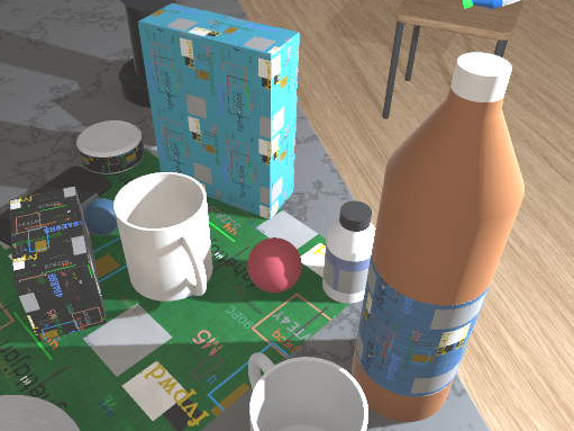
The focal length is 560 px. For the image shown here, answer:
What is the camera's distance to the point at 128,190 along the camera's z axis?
570 mm

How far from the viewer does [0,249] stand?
0.633 meters

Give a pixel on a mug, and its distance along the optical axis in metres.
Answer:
(166, 247), 0.533 metres

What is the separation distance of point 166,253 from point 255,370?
0.149m

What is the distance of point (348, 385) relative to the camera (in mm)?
415

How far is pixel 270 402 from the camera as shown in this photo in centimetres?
43.7

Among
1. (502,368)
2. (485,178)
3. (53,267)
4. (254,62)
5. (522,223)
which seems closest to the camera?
(485,178)

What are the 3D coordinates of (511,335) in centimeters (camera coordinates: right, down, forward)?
(63.2, 33.8, 160.2)

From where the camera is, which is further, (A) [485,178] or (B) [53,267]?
(B) [53,267]

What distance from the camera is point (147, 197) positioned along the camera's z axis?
595 mm

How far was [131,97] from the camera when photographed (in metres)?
0.866

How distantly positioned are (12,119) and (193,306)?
47.0 cm

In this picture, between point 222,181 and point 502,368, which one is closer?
point 222,181

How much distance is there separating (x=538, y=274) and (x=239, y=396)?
5.012ft

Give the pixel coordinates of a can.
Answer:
(110, 146)

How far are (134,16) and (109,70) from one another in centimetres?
18.3

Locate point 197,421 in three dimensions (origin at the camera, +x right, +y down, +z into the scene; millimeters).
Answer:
(-77, 176, 485)

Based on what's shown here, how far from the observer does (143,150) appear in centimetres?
76.3

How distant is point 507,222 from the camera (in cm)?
35.0
